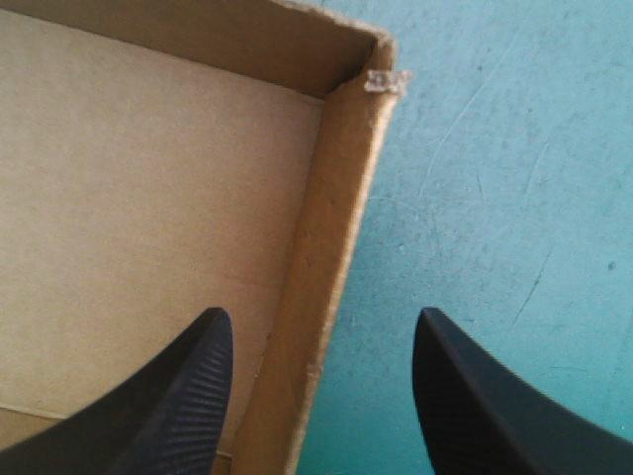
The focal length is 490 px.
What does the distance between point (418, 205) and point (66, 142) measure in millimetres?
164

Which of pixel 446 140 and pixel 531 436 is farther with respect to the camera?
pixel 446 140

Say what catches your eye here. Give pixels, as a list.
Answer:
- wall (336, 198)

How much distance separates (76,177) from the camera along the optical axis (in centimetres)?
22.2

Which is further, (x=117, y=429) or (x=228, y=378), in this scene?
(x=228, y=378)

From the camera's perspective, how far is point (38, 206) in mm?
222

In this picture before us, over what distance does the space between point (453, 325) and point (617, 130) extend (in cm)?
18.3

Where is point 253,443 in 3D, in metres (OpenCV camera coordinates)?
(-0.024, 0.090, 0.193)

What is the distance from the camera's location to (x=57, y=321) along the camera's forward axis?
22.4 cm

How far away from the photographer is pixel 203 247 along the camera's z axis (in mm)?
227

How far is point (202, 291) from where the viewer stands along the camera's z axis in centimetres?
22.8

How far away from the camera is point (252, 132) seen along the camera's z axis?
226 mm

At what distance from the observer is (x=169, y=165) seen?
22.4cm

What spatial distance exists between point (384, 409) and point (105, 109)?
0.628 feet

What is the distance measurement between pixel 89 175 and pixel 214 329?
0.488 ft

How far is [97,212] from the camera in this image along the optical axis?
8.79 inches

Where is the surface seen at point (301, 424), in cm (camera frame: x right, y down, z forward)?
(-0.4, 6.0, 14.0)

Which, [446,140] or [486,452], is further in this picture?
[446,140]
